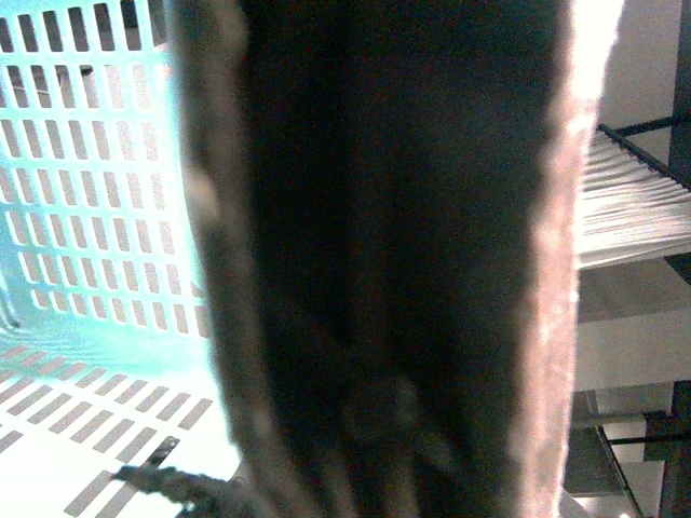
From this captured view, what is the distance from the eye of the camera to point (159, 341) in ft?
0.894

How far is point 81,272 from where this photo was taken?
0.908 feet

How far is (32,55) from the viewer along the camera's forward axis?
23.2 cm

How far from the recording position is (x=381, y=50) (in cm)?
8.5

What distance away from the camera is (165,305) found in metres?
0.270

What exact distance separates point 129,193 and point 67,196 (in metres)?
0.046

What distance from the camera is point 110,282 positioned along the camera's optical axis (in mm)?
274

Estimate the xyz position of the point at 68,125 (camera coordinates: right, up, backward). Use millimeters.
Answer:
(-157, 79, -243)

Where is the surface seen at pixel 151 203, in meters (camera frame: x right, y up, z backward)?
(-0.111, 0.035, -0.247)

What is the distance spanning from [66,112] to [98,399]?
16.5cm

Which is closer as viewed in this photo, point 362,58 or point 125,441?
point 362,58

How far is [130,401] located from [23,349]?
95 millimetres

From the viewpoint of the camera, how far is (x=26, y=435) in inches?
9.14

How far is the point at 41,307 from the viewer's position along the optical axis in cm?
29.2

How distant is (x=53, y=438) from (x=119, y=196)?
0.137 metres

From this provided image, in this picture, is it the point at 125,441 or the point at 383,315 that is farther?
the point at 125,441

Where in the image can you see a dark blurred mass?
[389, 260]
